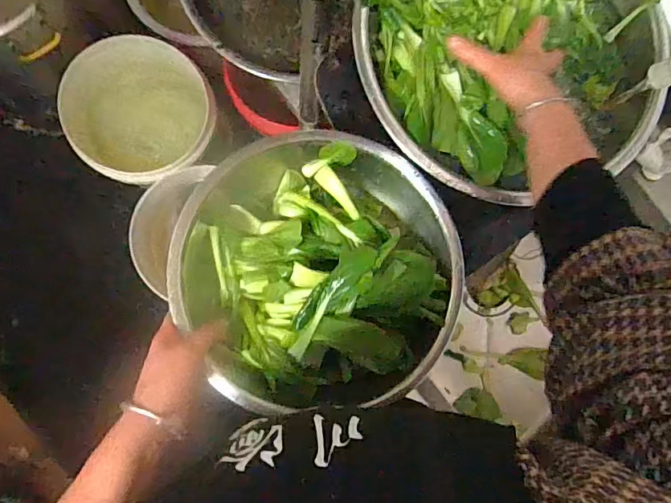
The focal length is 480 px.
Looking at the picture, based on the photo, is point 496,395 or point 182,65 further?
point 182,65

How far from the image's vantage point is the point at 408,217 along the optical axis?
62.5 centimetres

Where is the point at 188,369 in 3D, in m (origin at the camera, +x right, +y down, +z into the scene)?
(-0.139, 0.112, 0.475)

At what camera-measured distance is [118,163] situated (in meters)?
1.19

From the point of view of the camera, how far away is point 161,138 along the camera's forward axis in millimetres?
1207

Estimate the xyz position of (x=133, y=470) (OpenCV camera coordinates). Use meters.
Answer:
(-0.175, 0.191, 0.437)

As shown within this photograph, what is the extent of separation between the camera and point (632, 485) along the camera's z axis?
0.720 ft

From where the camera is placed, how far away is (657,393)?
0.867 feet

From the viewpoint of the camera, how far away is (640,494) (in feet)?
0.70

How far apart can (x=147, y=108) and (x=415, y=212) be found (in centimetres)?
81.8

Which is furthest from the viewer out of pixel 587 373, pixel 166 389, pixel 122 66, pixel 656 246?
pixel 122 66

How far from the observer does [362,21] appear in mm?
539

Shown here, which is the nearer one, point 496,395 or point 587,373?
point 587,373

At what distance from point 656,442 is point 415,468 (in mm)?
379

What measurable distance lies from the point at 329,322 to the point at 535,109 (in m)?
0.30

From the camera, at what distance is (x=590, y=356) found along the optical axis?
0.31m

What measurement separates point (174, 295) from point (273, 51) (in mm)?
536

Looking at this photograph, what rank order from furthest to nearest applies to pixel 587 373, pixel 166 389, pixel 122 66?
pixel 122 66, pixel 166 389, pixel 587 373

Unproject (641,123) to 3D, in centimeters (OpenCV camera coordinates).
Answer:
(37.1, -15.5, 56.2)

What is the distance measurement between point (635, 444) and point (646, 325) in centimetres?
8.0

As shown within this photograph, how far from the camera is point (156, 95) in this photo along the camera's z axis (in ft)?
3.82

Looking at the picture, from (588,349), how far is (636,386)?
4.5 cm

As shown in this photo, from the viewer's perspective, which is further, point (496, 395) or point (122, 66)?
point (122, 66)
